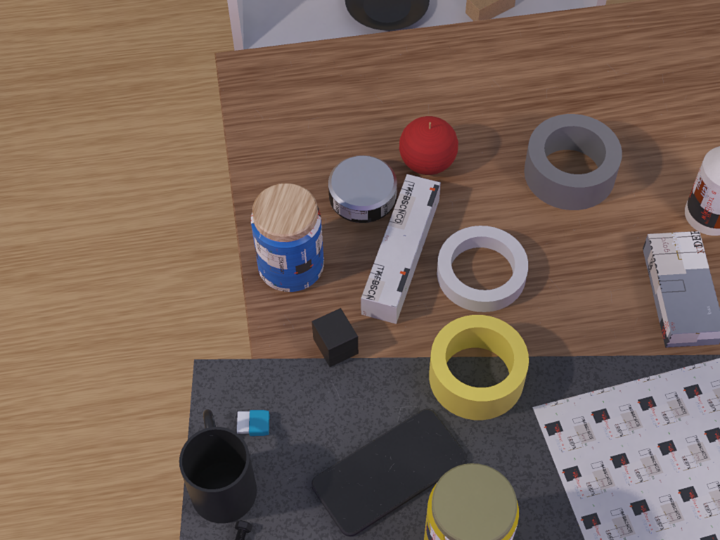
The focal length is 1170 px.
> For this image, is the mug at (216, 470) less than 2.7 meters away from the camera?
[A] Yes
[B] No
A
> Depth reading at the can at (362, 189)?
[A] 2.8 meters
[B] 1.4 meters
B
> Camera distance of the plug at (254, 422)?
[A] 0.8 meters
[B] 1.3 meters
B
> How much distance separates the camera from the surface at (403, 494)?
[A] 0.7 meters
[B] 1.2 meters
B
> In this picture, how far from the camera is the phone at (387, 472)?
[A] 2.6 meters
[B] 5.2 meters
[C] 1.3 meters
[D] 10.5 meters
C
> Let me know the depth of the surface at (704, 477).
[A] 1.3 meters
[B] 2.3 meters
A
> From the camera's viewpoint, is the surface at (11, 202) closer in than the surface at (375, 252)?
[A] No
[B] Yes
A
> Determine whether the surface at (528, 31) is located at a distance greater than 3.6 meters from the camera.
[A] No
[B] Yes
A
